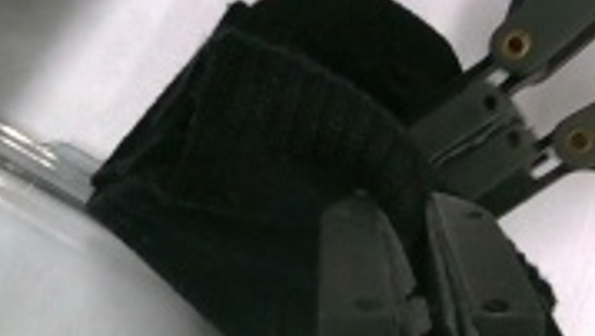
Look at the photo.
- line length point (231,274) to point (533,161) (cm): 6
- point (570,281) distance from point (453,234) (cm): 13
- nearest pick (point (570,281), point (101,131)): point (101,131)
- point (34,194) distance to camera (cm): 15
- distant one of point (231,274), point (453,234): point (231,274)
